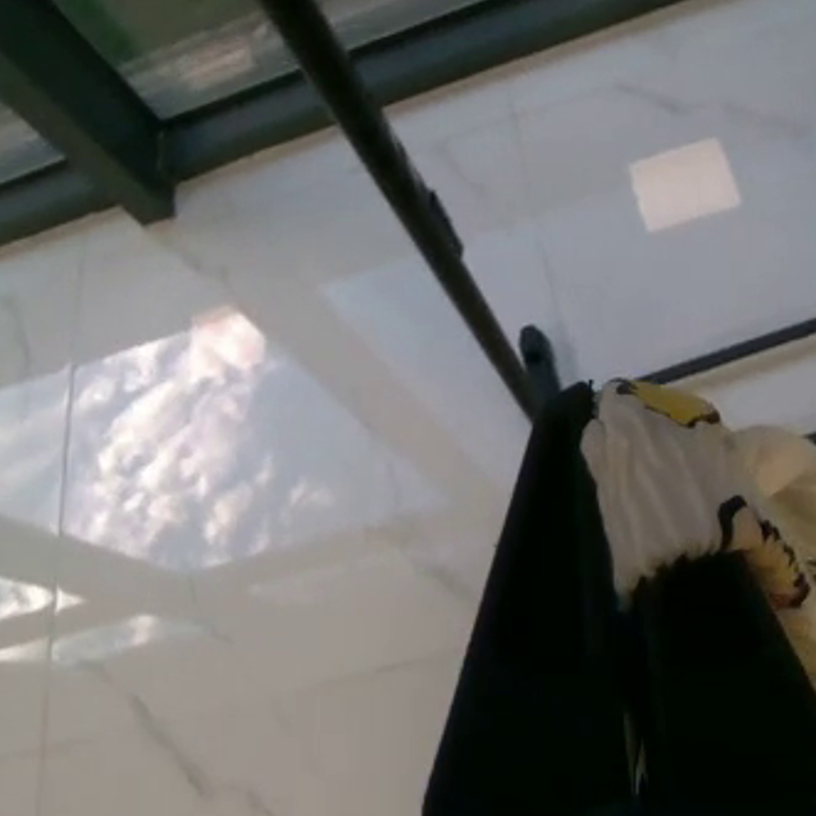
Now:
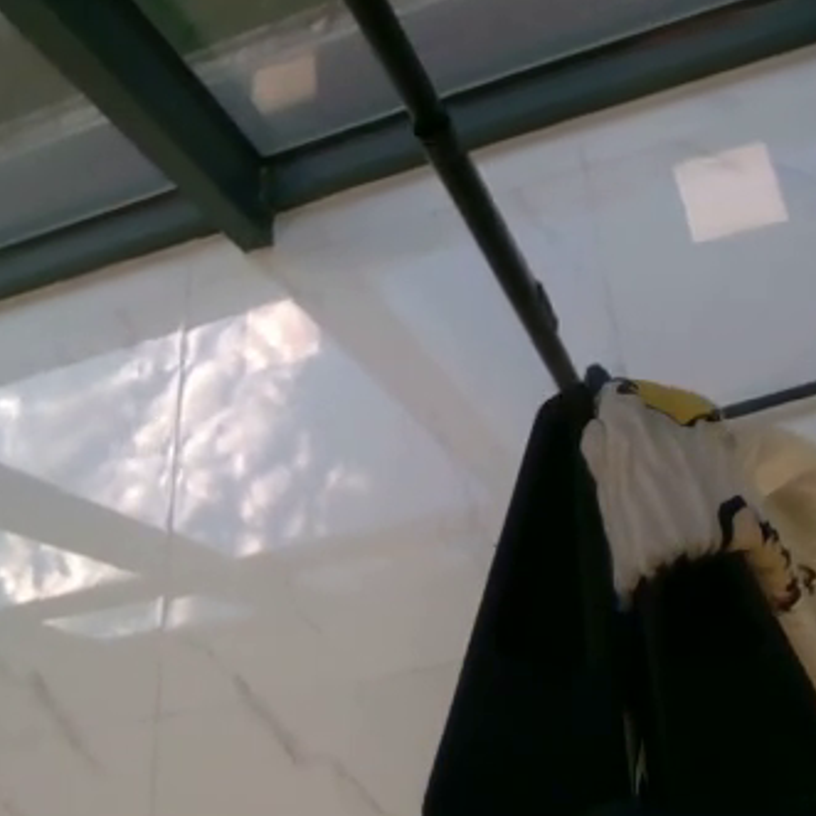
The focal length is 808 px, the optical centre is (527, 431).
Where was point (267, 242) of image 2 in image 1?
[168, 214]
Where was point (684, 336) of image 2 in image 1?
[628, 291]
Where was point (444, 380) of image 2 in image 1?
[365, 354]
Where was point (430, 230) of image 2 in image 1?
[344, 194]
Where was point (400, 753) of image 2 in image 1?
[319, 777]
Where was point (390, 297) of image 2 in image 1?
[304, 266]
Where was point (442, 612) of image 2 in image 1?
[365, 612]
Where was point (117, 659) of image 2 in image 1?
out of view
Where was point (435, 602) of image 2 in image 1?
[356, 601]
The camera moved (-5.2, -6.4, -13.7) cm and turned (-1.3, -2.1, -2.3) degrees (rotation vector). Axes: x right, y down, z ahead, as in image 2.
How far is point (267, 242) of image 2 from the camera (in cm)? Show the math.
Same point in image 1: (168, 214)
Lens distortion: small
Corrected for the turn = (168, 214) rotated by (1.3, 2.1, 2.3) degrees = (210, 184)
Shift in y = 184 - 242 = -58 px
Pixels from centre = 184 - 431 = -247 px
Depth = (focal length * move down - pixels from centre * move ahead) / shift = (808 * (-6.4) - (-247) * (-13.7)) / (-58) = (-5171.2 - 3383.9) / (-58) = -8555.1 / (-58) = 147.5 cm
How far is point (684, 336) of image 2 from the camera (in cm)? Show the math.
Same point in image 1: (628, 291)
Lens distortion: small
Corrected for the turn = (628, 291) rotated by (1.3, 2.1, 2.3) degrees = (665, 276)
Shift in y = 276 - 336 = -60 px
Pixels from centre = 276 - 431 = -155 px
Depth = (focal length * move down - pixels from centre * move ahead) / shift = (808 * (-6.4) - (-155) * (-13.7)) / (-60) = (-5171.2 - 2123.5) / (-60) = -7294.7 / (-60) = 121.6 cm
